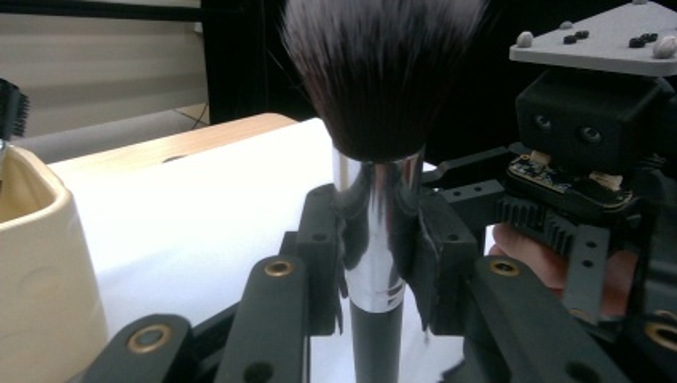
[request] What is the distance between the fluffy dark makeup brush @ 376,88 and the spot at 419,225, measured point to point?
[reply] around 0.037 m
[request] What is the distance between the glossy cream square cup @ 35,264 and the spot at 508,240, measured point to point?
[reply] around 0.212 m
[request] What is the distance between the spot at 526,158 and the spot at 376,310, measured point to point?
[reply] around 0.118 m
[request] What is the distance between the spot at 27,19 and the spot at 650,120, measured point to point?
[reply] around 1.529 m
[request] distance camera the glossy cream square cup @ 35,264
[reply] around 0.141 m
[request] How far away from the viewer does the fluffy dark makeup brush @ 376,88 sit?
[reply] around 0.065 m
